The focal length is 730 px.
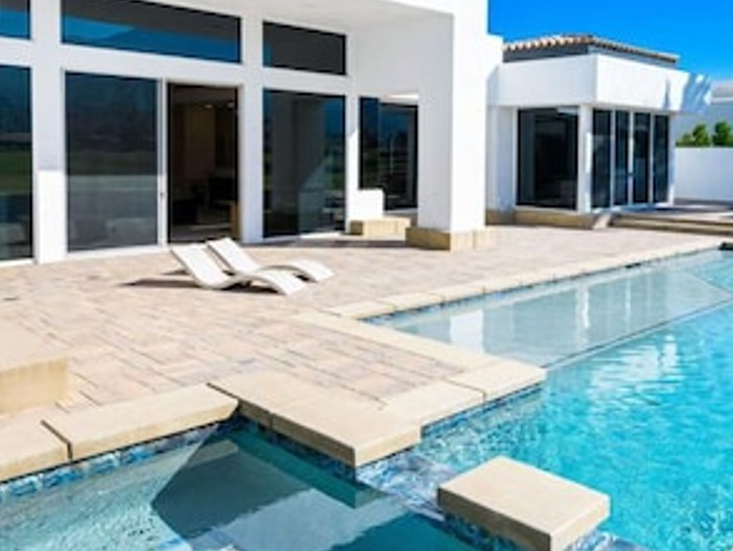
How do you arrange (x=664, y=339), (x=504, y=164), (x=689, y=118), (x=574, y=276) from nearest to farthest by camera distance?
(x=664, y=339)
(x=574, y=276)
(x=504, y=164)
(x=689, y=118)

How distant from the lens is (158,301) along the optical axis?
904 cm

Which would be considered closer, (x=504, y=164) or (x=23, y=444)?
(x=23, y=444)

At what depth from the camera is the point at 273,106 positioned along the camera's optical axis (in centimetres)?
1366

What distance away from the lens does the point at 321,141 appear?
14454 millimetres

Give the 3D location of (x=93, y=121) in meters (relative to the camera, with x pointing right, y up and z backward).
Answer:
(-4.05, 2.39, -11.57)

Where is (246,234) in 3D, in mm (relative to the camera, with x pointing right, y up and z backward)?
(-2120, 821, -13835)

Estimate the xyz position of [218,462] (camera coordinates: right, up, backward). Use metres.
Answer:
(-0.92, -1.18, -5.16)

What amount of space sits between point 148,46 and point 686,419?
9815 mm

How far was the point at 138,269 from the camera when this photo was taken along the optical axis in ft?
36.8

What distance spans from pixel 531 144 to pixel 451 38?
21.3ft

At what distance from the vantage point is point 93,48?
11340 mm

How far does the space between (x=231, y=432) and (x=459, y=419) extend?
5.17 feet

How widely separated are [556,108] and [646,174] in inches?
150

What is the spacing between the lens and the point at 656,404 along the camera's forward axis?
20.2 feet

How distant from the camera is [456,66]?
488 inches

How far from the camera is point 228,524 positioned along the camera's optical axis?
14.7ft

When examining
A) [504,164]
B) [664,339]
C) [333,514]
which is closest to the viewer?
[333,514]

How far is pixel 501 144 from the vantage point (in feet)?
60.1

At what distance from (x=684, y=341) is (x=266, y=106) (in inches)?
341

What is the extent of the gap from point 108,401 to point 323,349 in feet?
6.31

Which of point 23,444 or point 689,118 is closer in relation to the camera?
point 23,444

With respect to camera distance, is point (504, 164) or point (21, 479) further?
point (504, 164)
